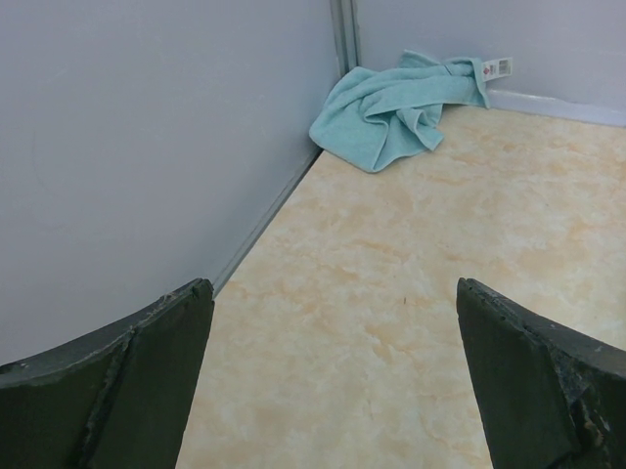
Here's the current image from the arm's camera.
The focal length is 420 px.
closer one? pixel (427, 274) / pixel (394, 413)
Pixel (394, 413).

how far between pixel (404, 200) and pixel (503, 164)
0.151 m.

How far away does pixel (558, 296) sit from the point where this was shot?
0.434 m.

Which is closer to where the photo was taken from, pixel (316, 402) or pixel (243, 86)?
Pixel (316, 402).

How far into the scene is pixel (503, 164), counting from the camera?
0.572 m.

